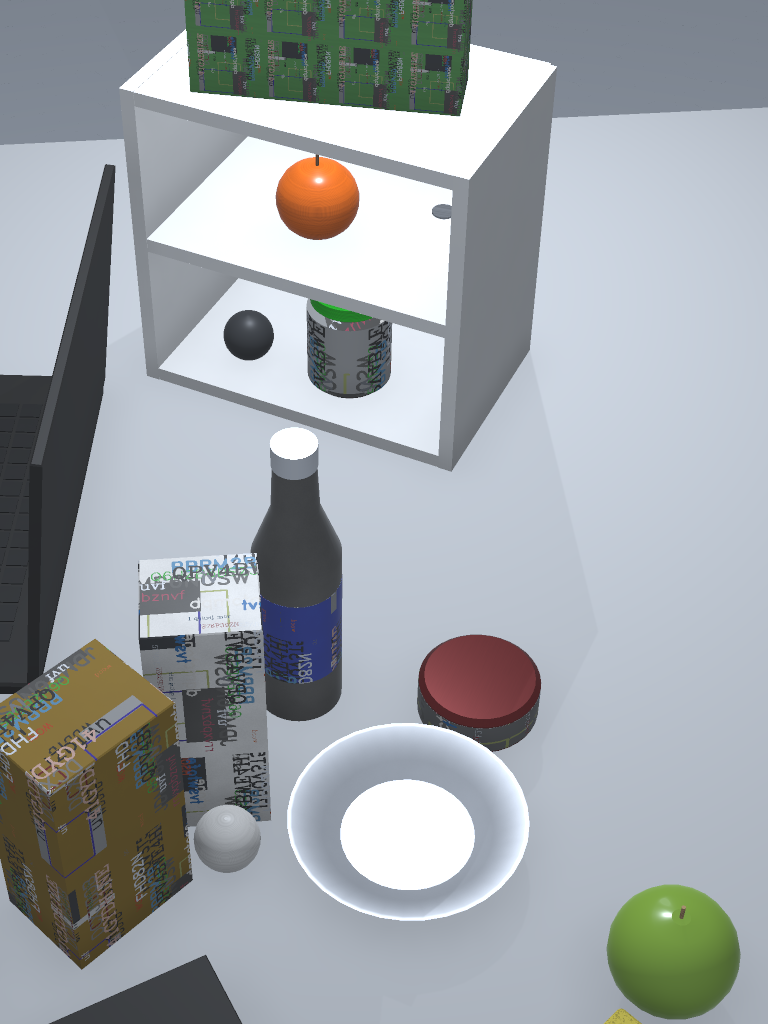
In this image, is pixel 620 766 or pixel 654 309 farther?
pixel 654 309

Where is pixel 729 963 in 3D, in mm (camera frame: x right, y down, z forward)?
(202, 263, 1010)

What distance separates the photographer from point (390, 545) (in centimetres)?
133.6

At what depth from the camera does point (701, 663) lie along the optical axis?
125.4 centimetres

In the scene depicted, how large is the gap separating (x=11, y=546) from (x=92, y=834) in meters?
0.372

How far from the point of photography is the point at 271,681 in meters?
1.187

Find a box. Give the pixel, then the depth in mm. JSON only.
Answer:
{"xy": [91, 801], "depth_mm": 975}

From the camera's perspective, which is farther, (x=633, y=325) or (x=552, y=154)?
(x=552, y=154)

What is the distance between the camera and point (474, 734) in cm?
117.2

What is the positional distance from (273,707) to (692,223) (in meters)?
0.722

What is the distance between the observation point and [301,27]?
1.241 m

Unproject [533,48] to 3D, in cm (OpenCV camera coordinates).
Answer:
(33.1, -102.6, 383.3)

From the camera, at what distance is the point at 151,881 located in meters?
1.070

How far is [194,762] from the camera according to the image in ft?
3.590

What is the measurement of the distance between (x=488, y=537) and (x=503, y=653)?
0.156 meters

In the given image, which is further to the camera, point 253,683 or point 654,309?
point 654,309

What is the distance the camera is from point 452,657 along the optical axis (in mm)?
1206

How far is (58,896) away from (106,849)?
42 mm

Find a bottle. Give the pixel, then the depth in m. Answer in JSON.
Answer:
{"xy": [299, 585], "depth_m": 1.114}
